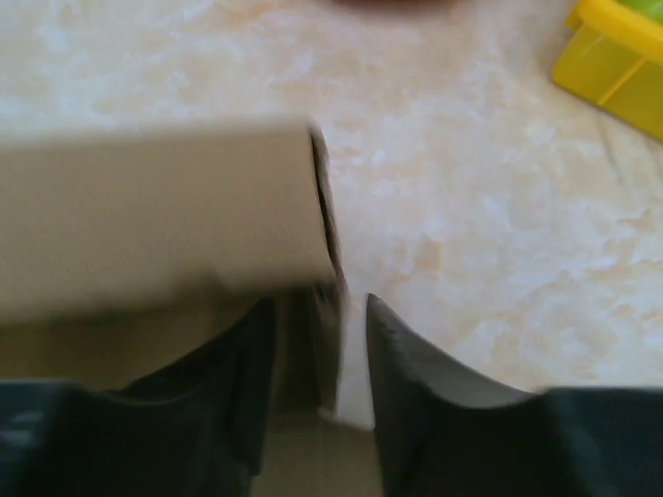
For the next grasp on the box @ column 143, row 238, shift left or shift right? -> left
